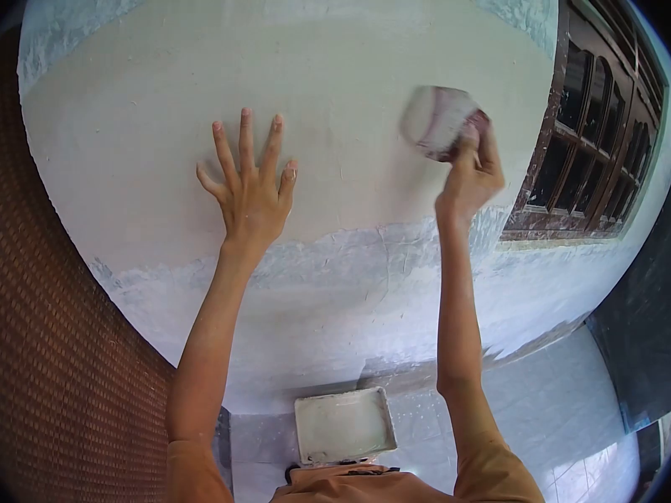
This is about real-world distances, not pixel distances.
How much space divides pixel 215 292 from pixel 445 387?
13.24 inches

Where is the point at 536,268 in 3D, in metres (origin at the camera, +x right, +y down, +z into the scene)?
(0.610, 0.047, 0.602)

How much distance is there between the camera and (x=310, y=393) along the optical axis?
1.036 metres

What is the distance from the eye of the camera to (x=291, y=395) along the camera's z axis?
3.401ft

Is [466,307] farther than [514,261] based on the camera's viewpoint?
No

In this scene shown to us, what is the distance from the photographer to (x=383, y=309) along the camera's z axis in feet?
1.977

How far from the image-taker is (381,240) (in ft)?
1.452

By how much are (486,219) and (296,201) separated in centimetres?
36.3

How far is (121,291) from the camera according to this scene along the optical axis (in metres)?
0.438

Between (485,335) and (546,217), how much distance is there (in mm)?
566

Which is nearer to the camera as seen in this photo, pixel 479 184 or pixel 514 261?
pixel 479 184

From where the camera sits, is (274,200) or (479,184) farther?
(274,200)

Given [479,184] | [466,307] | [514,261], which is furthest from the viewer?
[514,261]

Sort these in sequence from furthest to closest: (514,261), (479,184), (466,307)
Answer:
(514,261), (466,307), (479,184)

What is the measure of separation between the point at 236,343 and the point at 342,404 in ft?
1.702

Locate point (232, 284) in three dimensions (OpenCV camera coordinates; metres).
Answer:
(-0.113, 0.036, 0.267)

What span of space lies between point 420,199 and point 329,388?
3.205 ft

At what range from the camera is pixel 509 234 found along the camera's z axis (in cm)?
52.7

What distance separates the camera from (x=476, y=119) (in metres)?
0.246

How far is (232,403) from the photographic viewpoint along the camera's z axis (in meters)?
1.094

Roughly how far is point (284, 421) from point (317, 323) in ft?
3.215

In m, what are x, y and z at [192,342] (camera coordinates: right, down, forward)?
(-0.161, 0.102, 0.245)

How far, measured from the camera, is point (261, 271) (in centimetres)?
45.5
